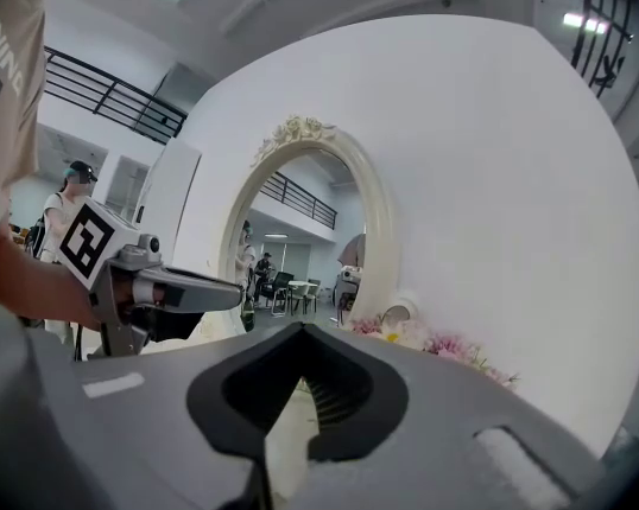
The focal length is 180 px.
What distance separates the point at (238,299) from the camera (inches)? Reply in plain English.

6.8 inches.

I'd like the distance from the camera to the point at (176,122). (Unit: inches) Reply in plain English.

The point at (176,122) sits about 91.7 inches away.

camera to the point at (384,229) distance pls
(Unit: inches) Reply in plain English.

About 10.7 inches from the camera.

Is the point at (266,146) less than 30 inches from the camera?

Yes.

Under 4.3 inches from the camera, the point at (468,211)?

No.

